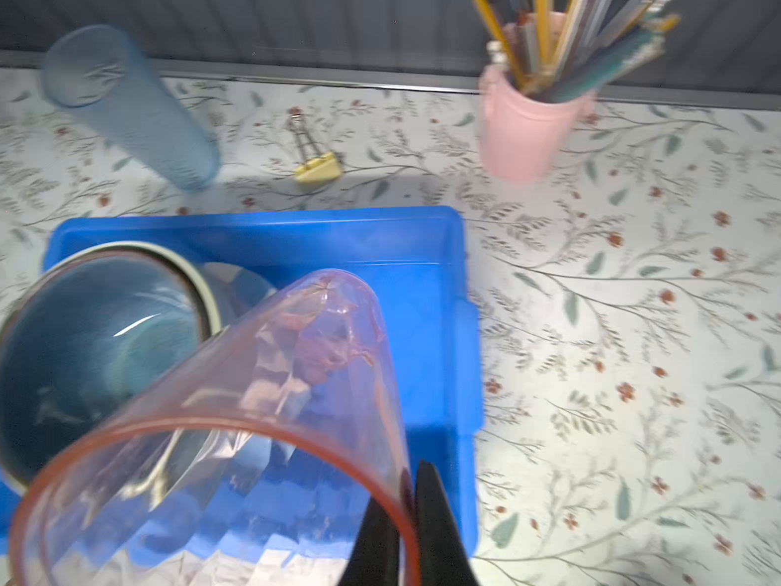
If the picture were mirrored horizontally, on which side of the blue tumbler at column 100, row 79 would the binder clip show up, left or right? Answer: left
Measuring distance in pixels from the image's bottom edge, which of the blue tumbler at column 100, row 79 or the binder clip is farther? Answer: the blue tumbler
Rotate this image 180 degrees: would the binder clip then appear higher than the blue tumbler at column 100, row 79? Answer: yes
